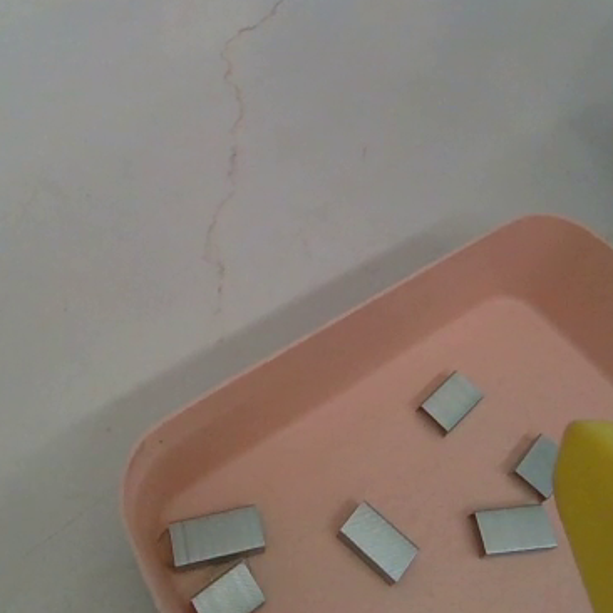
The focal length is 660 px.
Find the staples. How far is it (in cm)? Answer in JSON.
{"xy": [381, 541], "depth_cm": 19.3}
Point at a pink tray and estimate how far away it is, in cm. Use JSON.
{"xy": [384, 314], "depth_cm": 21.2}
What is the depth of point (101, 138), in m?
0.302
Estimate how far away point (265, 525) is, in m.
0.198
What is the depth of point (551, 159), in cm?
31.3
